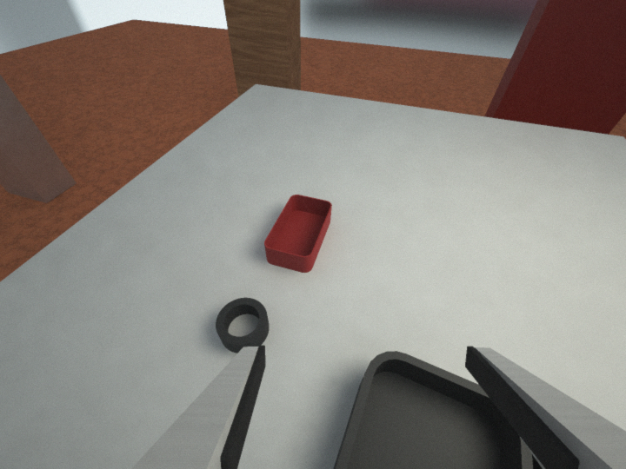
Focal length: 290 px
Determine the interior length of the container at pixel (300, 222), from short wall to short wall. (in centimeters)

10

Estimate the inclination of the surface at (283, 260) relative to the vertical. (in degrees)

0

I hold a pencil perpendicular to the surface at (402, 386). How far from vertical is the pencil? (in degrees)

0

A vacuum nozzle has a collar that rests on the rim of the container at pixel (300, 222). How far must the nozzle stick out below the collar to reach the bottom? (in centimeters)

3

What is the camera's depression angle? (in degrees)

46

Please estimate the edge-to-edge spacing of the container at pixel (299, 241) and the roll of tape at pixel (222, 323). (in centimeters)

6

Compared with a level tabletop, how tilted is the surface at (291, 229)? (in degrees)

0

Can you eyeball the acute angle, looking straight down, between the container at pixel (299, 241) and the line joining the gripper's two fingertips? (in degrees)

73

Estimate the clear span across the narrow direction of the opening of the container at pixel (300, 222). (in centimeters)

5

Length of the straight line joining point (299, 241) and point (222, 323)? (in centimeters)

14

